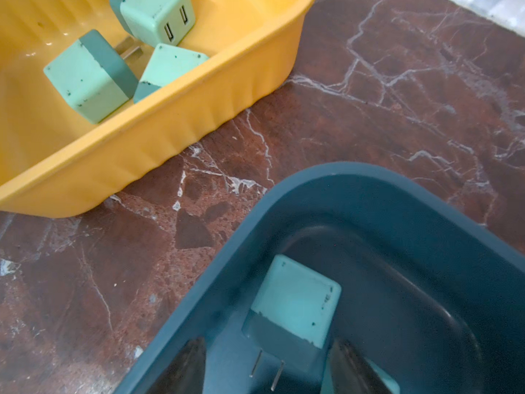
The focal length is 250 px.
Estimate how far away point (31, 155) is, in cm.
17.9
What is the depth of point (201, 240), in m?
0.168
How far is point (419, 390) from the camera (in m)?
0.140
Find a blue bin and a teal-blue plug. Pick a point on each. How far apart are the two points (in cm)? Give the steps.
Blue bin: at (496, 350), depth: about 13.1 cm
Teal-blue plug: at (292, 309), depth: about 12.8 cm
Offset in the image plane: about 11.2 cm
Depth offset = 13.1 - 12.8 = 0.3 cm
Total distance = sqrt(offset in the image plane^2 + depth offset^2) = sqrt(11.2^2 + 0.3^2) = 11.2 cm
